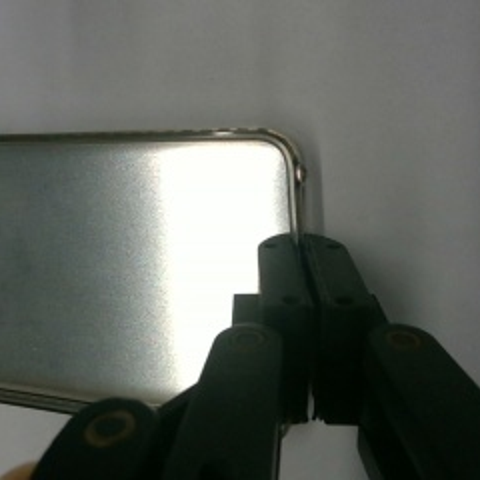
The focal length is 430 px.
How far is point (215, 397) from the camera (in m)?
0.06
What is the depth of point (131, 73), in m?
0.12
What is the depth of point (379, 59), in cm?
10.2
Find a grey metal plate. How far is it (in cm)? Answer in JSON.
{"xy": [123, 221], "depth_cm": 11.4}
